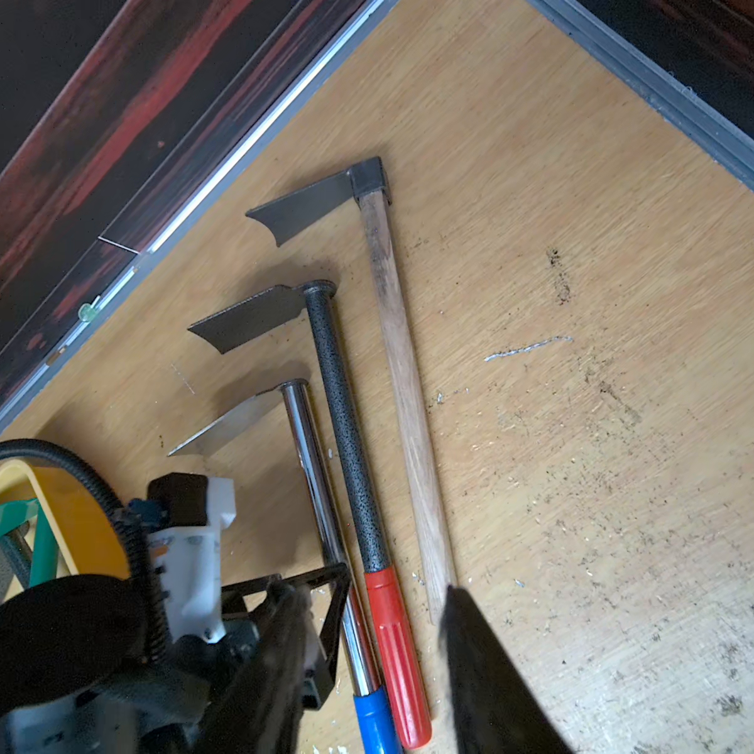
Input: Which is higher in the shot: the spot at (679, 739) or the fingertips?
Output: the fingertips
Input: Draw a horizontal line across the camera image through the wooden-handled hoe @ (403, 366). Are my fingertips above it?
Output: no
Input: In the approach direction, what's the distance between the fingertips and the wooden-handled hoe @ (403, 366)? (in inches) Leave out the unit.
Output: 9.8
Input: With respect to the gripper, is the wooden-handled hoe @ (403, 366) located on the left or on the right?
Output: right
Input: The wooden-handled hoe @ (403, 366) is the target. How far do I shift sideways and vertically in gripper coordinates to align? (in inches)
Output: 1.2 right; 2.4 down
